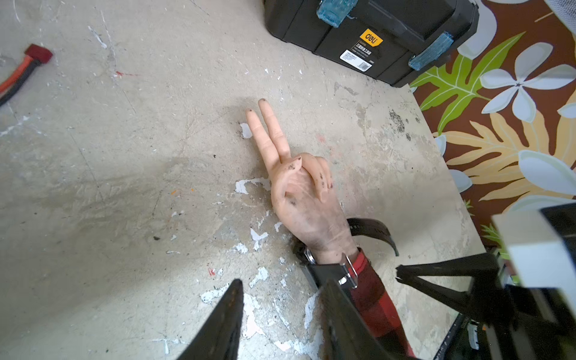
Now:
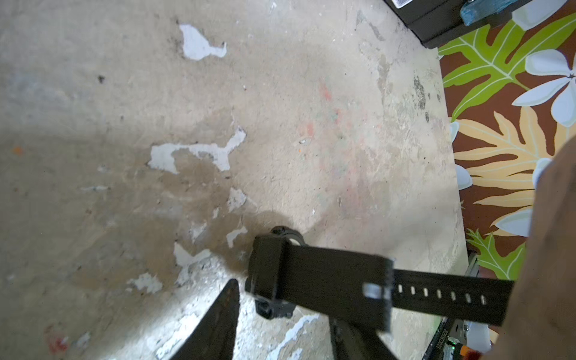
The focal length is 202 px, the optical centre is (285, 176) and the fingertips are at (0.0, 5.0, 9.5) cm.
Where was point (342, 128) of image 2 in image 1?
[335, 157]
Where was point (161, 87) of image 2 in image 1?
[236, 154]
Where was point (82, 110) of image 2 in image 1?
[209, 170]
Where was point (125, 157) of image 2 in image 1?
[226, 188]
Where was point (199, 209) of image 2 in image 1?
[259, 211]
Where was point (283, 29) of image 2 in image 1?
[289, 109]
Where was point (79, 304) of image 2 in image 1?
[217, 254]
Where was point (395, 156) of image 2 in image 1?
[382, 170]
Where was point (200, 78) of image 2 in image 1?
[251, 146]
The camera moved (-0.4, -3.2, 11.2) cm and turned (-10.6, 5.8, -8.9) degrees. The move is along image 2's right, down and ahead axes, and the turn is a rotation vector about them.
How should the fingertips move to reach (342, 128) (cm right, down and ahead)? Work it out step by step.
In image 1: (335, 157)
Lens distortion: small
Without the rotation = (335, 157) rotated by (10.6, -5.8, 8.9) degrees = (320, 126)
Parallax in x = 320 − 342 = -22 px
Pixels from centre = 320 − 285 = 35 px
Depth = (focal length × move right − pixels from centre × move ahead) ÷ parallax = (202 × (-0.4) − 35 × 11.2) ÷ (-22) = (-80.8 − 392) ÷ (-22) = -472.8 ÷ (-22) = 21.5 cm
Right of the camera ≈ 6.0 cm
Down from the camera ≈ -4.9 cm
From the fingertips = (right, down, depth) − fingertips = (6.0, -4.9, 21.5) − (0.0, 5.0, 9.5) = (6.0, -9.9, 12.0) cm
Between the fingers? no
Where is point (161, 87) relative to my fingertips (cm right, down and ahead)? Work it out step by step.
In image 1: (236, 154)
Lens distortion: small
Without the rotation = (236, 154) rotated by (10.6, -5.8, 8.9) degrees = (219, 104)
Parallax in x = 219 − 161 = 58 px
Pixels from centre = 219 − 285 = -66 px
Depth = (focal length × move right − pixels from centre × move ahead) ÷ parallax = (202 × (-0.4) − (-66) × 11.2) ÷ 58 = (-80.8 − (-739.2)) ÷ 58 = 658.4 ÷ 58 = 11.4 cm
Right of the camera ≈ -7.1 cm
Down from the camera ≈ -4.7 cm
From the fingertips = (right, down, depth) − fingertips = (-7.1, -4.7, 11.4) − (0.0, 5.0, 9.5) = (-7.1, -9.7, 1.9) cm
Between the fingers? no
